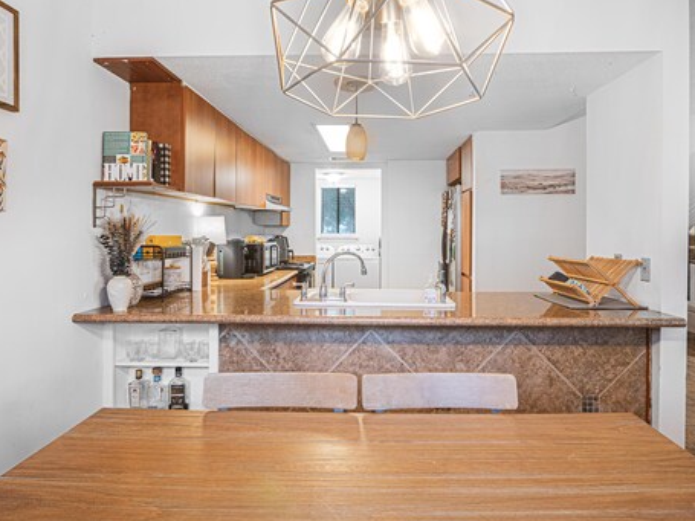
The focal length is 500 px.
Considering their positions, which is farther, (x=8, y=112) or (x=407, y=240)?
(x=407, y=240)

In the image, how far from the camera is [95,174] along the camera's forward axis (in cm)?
244

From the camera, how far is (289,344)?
2335mm

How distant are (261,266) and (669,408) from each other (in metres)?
3.11

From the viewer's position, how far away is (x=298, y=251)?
6.32 m

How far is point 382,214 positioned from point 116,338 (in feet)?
12.7

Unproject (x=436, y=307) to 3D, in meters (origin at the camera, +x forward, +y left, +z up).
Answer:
(2.33, -0.42, -0.22)

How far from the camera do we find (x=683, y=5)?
83.5 inches

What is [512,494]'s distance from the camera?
999 mm

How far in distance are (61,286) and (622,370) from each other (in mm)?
2499

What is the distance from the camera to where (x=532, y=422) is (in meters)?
1.36

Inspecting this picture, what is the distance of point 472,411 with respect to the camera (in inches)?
79.0

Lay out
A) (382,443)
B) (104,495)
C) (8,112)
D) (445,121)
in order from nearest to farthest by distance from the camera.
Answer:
1. (104,495)
2. (382,443)
3. (8,112)
4. (445,121)

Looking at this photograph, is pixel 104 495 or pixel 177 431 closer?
pixel 104 495

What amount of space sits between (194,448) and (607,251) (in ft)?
7.86

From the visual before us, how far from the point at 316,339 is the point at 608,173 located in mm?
1826

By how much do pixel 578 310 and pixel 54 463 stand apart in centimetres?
203

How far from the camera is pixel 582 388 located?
87.7 inches

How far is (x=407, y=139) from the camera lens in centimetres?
457

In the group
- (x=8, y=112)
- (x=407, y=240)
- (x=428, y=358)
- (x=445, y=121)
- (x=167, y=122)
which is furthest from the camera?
(x=407, y=240)

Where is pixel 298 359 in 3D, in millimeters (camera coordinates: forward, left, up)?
(2334, 215, -450)

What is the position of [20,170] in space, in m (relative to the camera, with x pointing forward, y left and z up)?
(1.96, 1.22, 0.34)

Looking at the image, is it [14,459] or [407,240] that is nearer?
[14,459]
